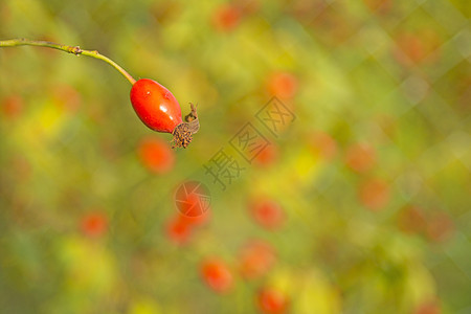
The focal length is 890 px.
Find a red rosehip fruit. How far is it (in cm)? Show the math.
Pixel: (162, 111)
Edges: (133, 85), (192, 138)
Apparent size = √((192 − 133)² + (138 − 85)²) = 79 px
Real size ≈ 2.4 cm
Depth = focal length × real size ÷ apparent size = 890 × 2.4 ÷ 79 = 27.0 cm
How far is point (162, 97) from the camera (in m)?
0.269
